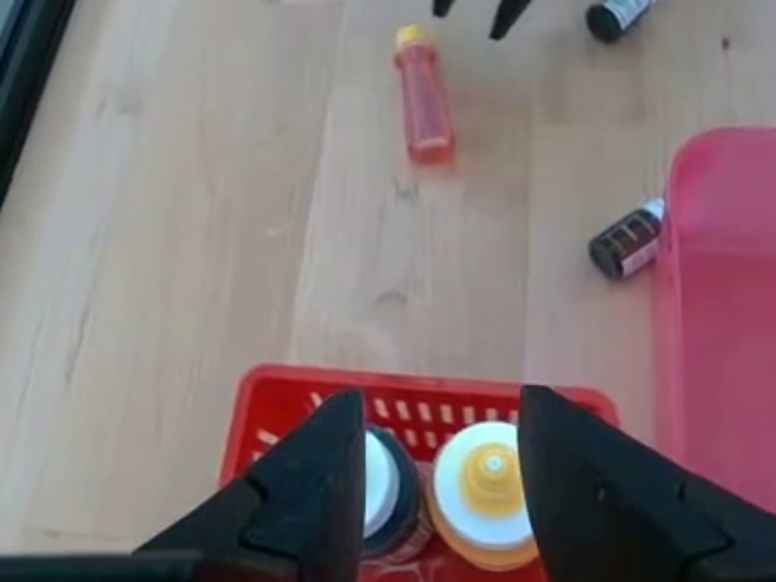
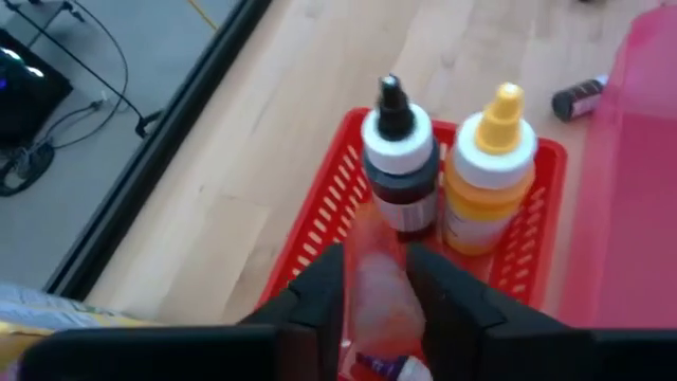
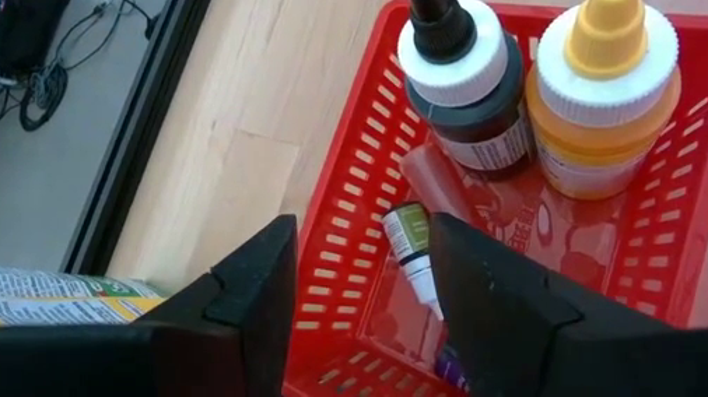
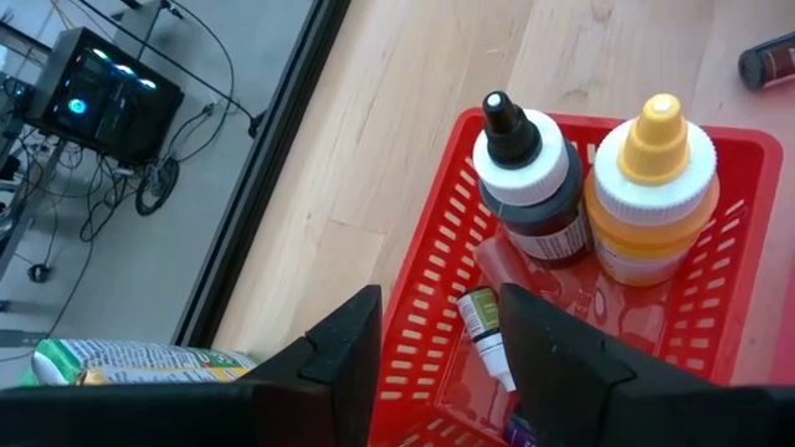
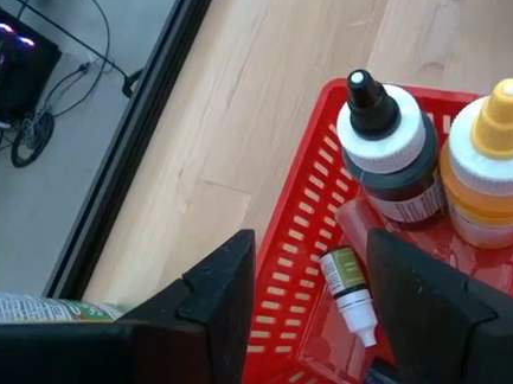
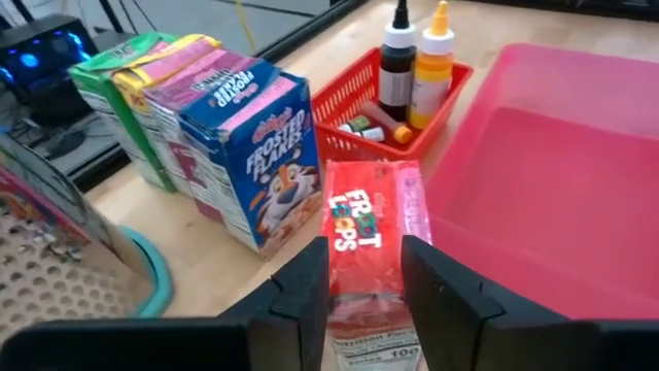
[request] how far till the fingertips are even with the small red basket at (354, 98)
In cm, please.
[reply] Approx. 27.4 centimetres.
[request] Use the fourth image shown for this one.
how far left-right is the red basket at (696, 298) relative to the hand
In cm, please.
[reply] 9.7 centimetres to the right.
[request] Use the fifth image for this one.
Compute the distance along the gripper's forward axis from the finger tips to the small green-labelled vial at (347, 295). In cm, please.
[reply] Approx. 5.5 centimetres.
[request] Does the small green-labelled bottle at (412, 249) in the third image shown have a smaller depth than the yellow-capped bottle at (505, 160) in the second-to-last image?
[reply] No.
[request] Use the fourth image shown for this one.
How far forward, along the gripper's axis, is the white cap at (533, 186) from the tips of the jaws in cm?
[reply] Approx. 1.5 centimetres.
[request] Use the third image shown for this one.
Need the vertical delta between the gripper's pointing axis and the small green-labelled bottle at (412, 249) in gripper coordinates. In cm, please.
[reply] 4.4 centimetres down.
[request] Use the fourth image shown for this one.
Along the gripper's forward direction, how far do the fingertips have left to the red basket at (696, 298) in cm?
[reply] Approx. 3.1 centimetres.
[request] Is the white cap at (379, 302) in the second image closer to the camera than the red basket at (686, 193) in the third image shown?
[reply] Yes.
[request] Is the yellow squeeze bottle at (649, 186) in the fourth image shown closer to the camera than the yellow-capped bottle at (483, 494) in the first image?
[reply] Yes.
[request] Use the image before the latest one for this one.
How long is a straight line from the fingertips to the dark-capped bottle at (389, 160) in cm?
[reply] Approx. 3.6 centimetres.
